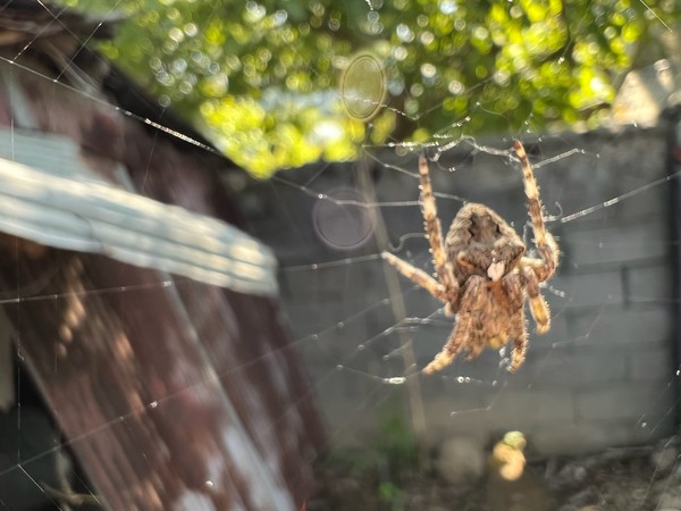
<question>For a two-finger grasp, how wide is the brown spider @ (x=486, y=273)? Use centimeters. Digits only.</question>
<answer>2.8</answer>
<question>Depth of the brown spider @ (x=486, y=273) from the viewer? Use centimeters. Digits only.</question>
<answer>16.2</answer>
